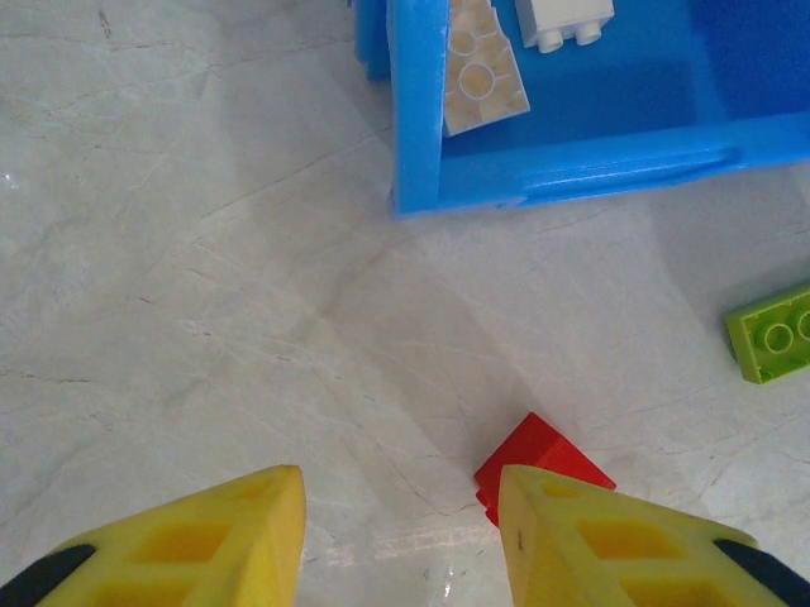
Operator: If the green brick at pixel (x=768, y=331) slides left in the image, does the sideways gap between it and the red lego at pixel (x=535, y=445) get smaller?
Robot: Yes
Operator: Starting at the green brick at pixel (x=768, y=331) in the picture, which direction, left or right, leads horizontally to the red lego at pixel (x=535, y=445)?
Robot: Left
